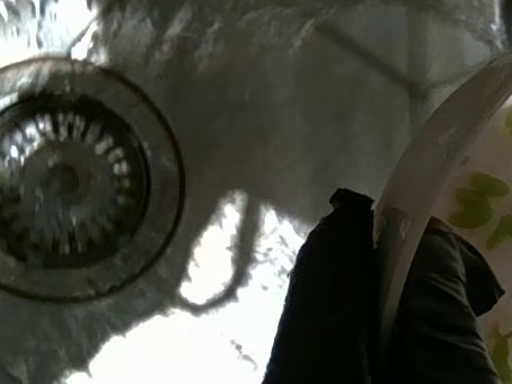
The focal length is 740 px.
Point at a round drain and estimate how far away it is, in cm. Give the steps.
Position in the image: (54, 166)
Edge pixels: (55, 57), (55, 298)
Size in the image = 298 - 57 = 241 px
Real size ≈ 11.4 cm
Depth = focal length × real size / size in the image = 740 × 11.4 / 241 = 35.0 cm
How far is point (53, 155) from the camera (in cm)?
35.0
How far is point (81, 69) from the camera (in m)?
0.341
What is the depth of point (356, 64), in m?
0.366
